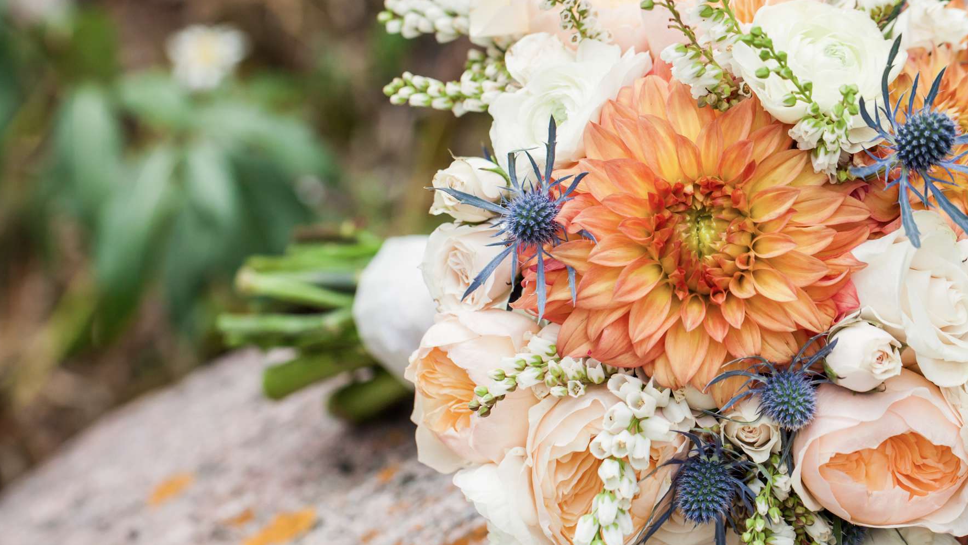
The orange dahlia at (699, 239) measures 4.2 inches across.
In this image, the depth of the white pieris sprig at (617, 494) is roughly 13.0 inches.
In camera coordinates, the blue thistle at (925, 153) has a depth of 13.4 inches.
